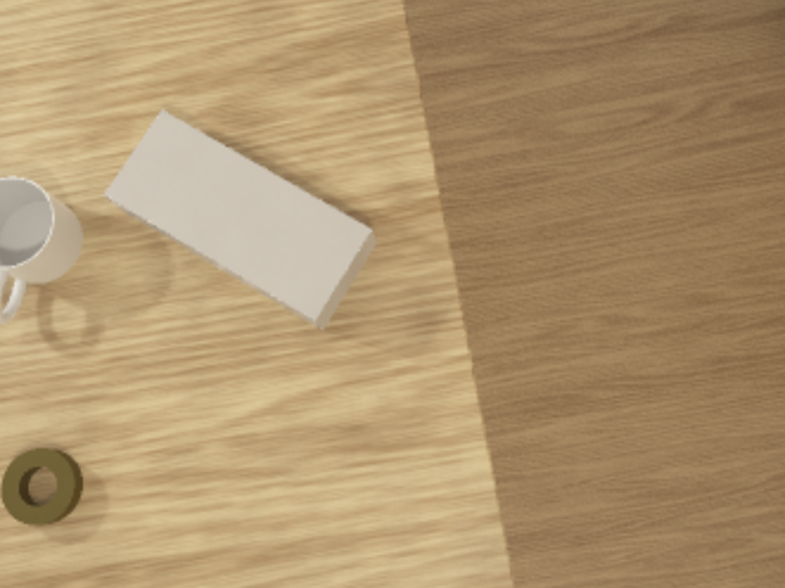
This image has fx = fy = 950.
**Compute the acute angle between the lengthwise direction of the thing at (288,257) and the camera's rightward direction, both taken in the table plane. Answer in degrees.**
31

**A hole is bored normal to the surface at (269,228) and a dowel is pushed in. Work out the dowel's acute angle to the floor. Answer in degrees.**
90

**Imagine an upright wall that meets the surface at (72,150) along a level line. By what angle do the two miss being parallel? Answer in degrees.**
90

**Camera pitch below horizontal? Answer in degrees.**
79

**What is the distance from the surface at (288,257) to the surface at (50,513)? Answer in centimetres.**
28.4

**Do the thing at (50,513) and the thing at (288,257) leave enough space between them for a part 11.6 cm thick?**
Yes.

